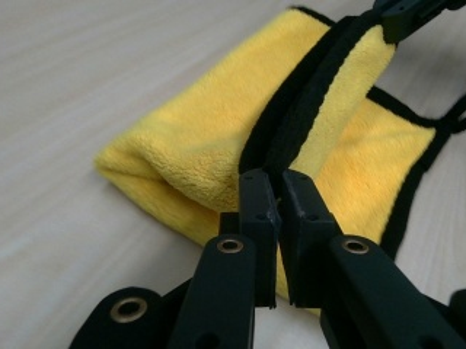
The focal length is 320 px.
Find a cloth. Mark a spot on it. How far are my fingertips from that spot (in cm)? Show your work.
Where the fingertips would meet: at (271, 195), depth ~ 11.4 cm
Cloth: at (289, 105), depth ~ 16.8 cm
Ahead = object depth - fingertip depth = 16.8 - 11.4 = 5.4 cm
Right of the fingertips ~ 1.4 cm
Down from the fingertips ~ -4.4 cm
Distance = sqrt(ahead**2 + right**2 + down**2) = sqrt(5.4**2 + 1.4**2 + (-4.4)**2) = 7.1 cm
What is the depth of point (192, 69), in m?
0.24
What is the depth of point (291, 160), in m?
0.14
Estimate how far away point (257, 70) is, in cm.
21.9
